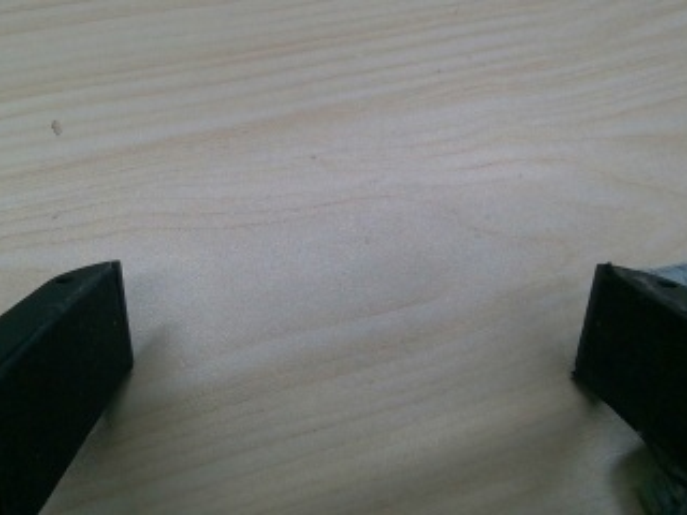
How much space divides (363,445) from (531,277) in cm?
5.4

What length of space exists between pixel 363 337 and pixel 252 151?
58 mm

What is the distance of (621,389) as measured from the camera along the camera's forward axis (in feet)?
0.26

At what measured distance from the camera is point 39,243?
0.11 m

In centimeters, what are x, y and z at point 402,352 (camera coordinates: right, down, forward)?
(1.2, 2.0, 10.0)

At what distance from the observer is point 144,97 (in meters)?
0.13

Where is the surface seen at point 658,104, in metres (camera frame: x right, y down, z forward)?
(0.088, -0.043, 0.136)

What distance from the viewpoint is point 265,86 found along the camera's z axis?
133mm

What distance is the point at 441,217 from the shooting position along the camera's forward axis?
11.6 centimetres

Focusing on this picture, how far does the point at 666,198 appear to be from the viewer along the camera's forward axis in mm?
121

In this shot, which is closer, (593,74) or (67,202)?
(67,202)

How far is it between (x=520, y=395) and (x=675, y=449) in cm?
2.9

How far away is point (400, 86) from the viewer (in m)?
0.14

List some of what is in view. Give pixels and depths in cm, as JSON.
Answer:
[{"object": "wooden table", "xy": [308, 170], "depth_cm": 12.1}]

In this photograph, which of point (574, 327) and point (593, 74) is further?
point (593, 74)

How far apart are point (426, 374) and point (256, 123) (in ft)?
0.26

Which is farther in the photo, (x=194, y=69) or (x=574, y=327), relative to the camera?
(x=194, y=69)

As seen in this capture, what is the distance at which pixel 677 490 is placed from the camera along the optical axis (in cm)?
7.8
